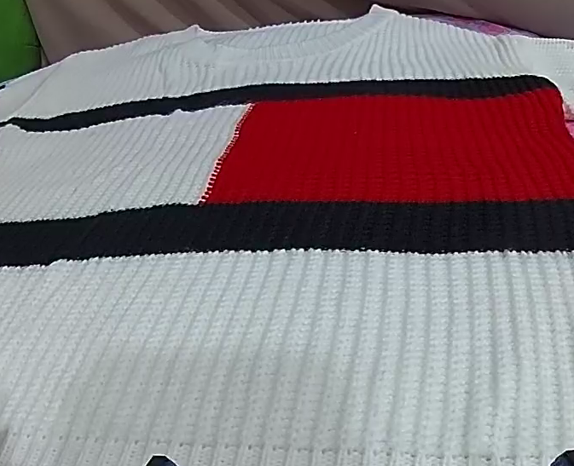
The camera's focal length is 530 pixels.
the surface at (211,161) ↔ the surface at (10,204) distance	13.2 cm.
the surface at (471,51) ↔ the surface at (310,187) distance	27.3 cm.
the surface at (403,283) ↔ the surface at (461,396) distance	5.7 cm.
